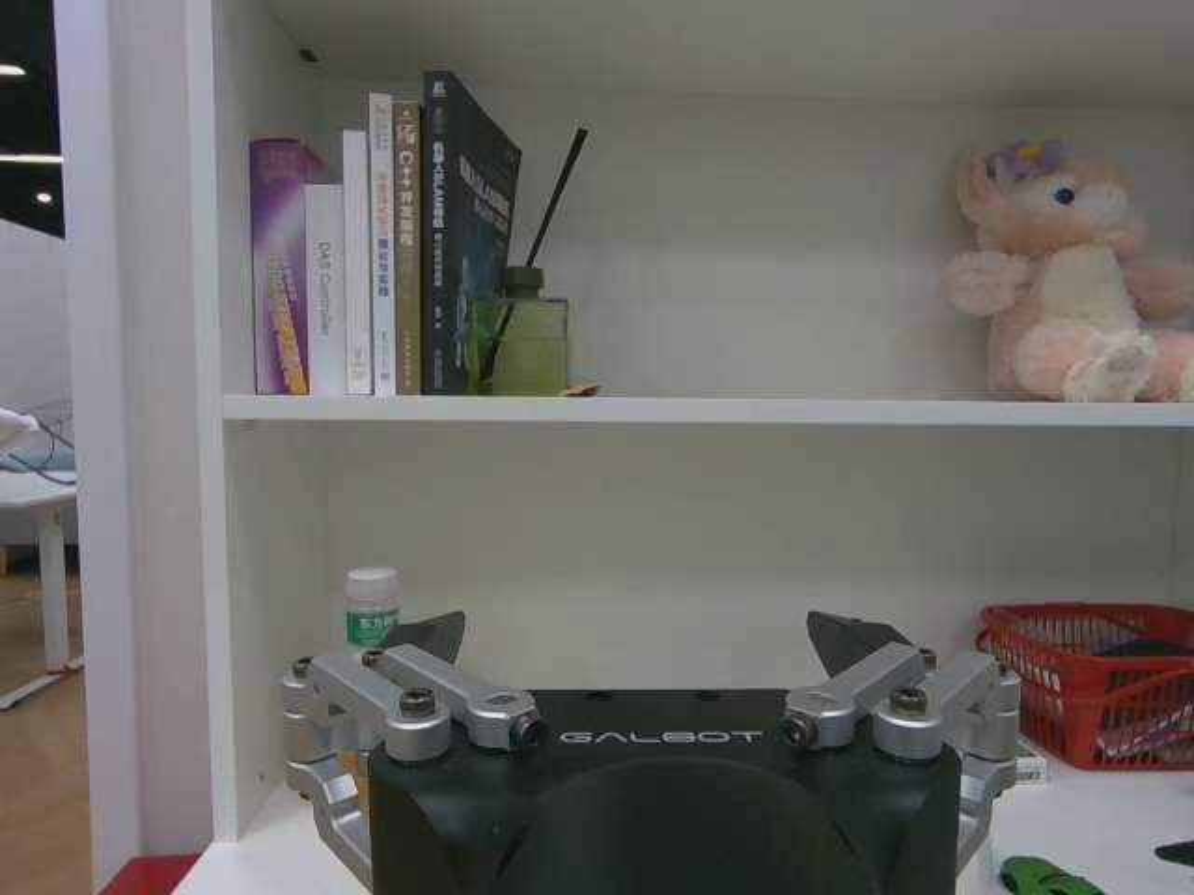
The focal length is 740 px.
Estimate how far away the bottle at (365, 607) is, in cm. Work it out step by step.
Real size ~ 3.9 cm
Edge pixels: (347, 607), (398, 607)
Size in the image = 398 - 347 = 51 px
Depth = focal length * real size / size in the image = 740 * 3.9 / 51 = 56.6 cm
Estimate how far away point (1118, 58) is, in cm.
69.0
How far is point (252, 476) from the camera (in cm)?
59.1
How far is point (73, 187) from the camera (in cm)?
69.4
